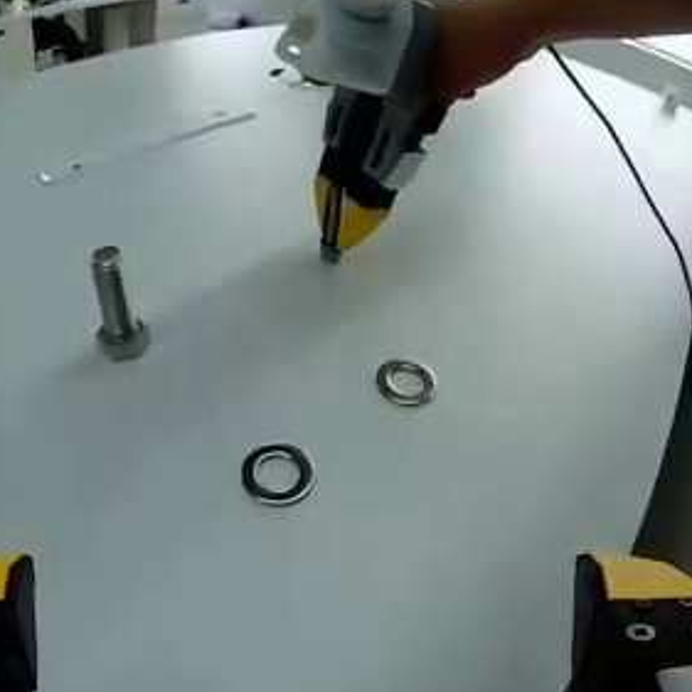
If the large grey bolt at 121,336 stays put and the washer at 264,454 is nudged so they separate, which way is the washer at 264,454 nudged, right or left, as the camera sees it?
right
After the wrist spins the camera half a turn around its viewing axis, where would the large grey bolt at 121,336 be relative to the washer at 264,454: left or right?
right
